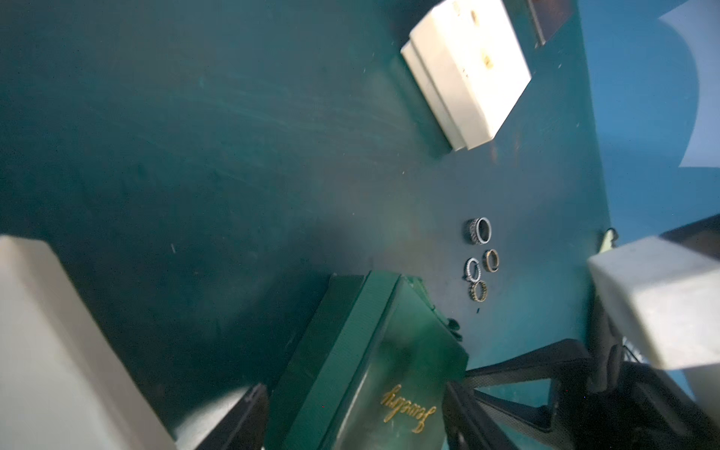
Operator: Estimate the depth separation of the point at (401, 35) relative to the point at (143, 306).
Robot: Approximately 0.083 m
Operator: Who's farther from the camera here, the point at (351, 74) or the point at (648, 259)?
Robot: The point at (351, 74)
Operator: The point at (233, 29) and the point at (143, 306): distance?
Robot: Approximately 0.126 m
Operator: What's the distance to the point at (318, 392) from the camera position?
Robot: Approximately 0.102 m
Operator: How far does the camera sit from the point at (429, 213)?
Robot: Approximately 0.192 m
